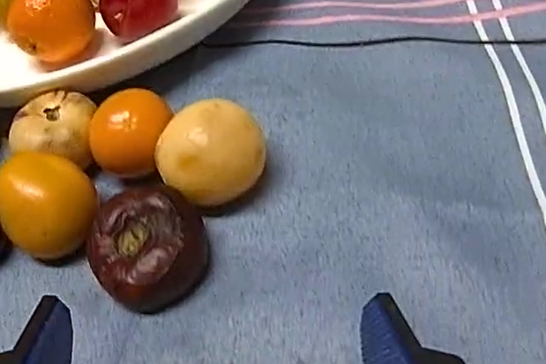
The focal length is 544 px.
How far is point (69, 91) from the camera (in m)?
0.232
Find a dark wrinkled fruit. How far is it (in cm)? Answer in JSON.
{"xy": [147, 249], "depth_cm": 17.3}
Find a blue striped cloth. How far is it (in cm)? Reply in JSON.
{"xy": [535, 165], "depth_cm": 18.5}
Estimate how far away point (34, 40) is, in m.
0.255
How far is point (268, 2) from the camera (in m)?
0.288
